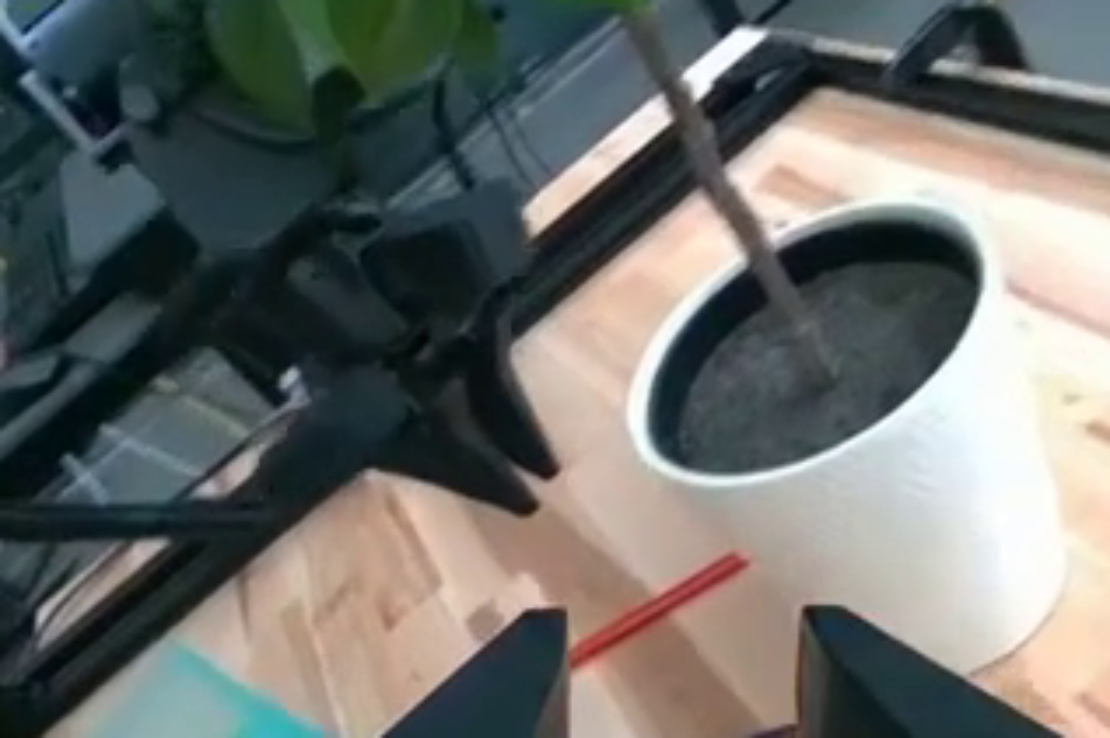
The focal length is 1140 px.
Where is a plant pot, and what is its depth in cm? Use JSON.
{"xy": [898, 526], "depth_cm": 35.3}
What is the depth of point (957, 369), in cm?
32.8
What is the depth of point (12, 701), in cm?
78.9
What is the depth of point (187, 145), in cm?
40.3
